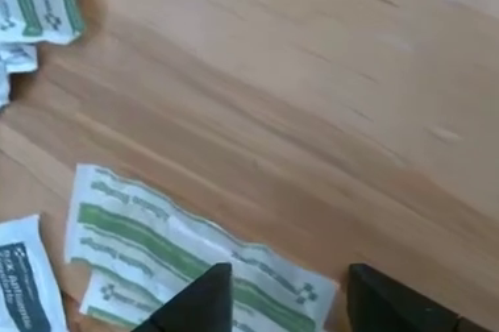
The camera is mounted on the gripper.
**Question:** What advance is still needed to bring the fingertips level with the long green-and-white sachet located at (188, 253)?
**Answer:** ~17 mm

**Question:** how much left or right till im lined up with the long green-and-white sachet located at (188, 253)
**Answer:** 30 mm left

